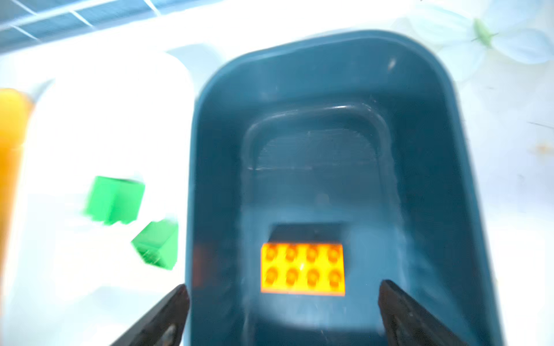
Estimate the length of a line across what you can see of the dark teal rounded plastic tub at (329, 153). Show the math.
Actual size ≈ 16.4 cm
Edges: (190, 188), (473, 188)
Size in the image = 473 − 190 = 283 px
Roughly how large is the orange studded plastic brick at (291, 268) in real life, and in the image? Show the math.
Actual size ≈ 6.3 cm
Edges: (261, 268), (343, 269)
Size in the image = √((343 − 261)² + (269 − 268)²) = 82 px
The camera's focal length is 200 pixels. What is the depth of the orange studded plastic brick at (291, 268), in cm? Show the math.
Distance = focal length × actual size ÷ size in the image = 200 × 6.3 ÷ 82 = 15.4 cm
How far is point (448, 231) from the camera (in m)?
0.116
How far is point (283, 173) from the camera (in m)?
0.184
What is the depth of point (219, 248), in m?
0.150
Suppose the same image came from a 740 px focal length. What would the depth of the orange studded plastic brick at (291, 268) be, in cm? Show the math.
Distance = focal length × actual size ÷ size in the image = 740 × 6.3 ÷ 82 = 56.9 cm
